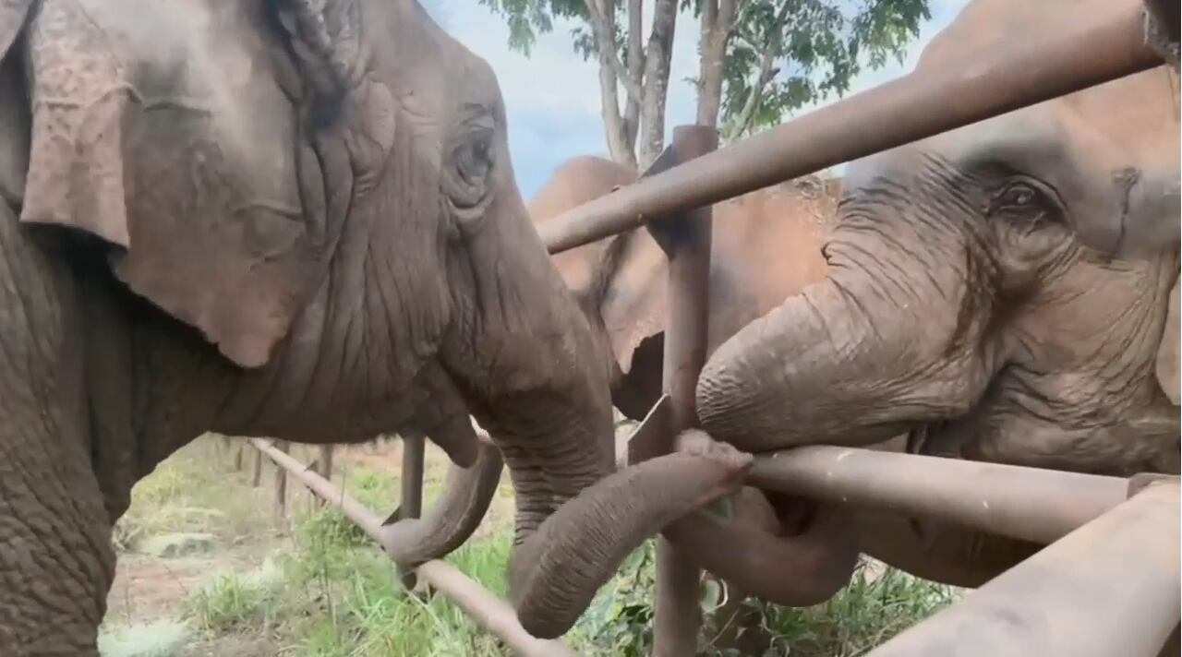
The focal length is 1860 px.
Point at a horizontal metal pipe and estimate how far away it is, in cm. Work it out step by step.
Position in the image: (945, 488)
Edges: (753, 467), (1115, 506)
Apparent size = sqrt((1115 - 753)^2 + (506 - 467)^2) = 364 px
Real size: about 84.8 cm
Depth = focal length * real size / apparent size = 1860 * 84.8 / 364 = 433.3 cm
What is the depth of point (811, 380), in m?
5.408
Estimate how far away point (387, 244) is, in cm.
475.3
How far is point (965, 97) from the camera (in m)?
4.449
